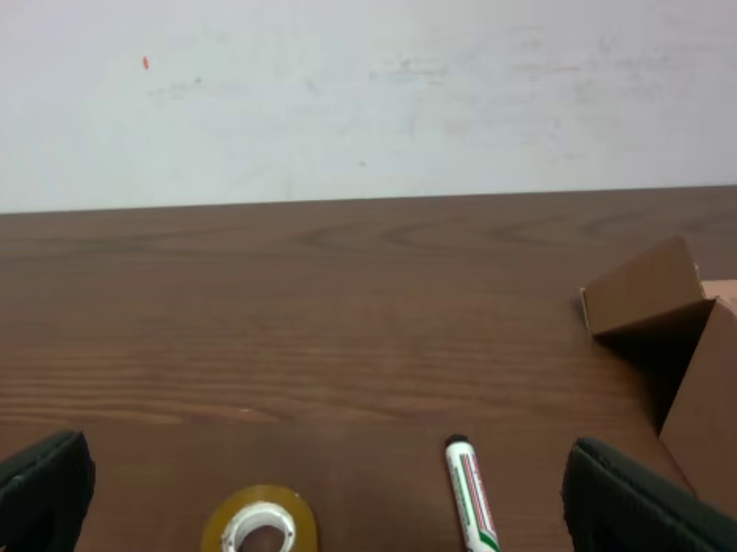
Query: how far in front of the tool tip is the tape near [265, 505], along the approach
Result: Roughly 10.6 cm.
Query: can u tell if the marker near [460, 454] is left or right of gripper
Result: Right.
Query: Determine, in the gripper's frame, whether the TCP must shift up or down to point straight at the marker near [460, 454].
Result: Down.
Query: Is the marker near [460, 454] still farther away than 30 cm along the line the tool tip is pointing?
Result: No.
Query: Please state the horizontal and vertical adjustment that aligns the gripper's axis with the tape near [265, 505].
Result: Left by 2.9 cm, down by 13.8 cm.
